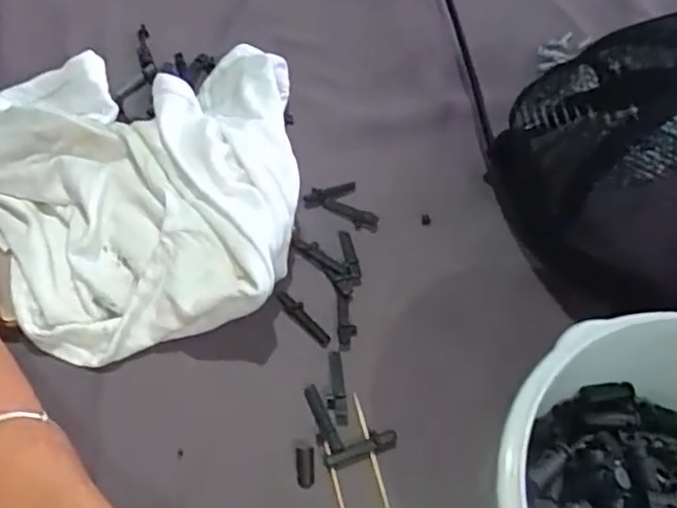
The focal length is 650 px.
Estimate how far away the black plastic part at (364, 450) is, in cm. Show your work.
Edges: (324, 463), (397, 433)
Real size ≈ 3.7 cm
Size in pixels = √((397 − 324)² + (463 − 433)²) = 79 px
Depth = focal length × real size / size in pixels = 650 × 3.7 / 79 = 30.4 cm
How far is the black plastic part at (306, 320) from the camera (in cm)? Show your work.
Edges: (278, 292), (329, 343)
Real size ≈ 3.9 cm
Size in pixels = √((329 − 278)² + (343 − 292)²) = 72 px
Depth = focal length × real size / size in pixels = 650 × 3.9 / 72 = 35.2 cm
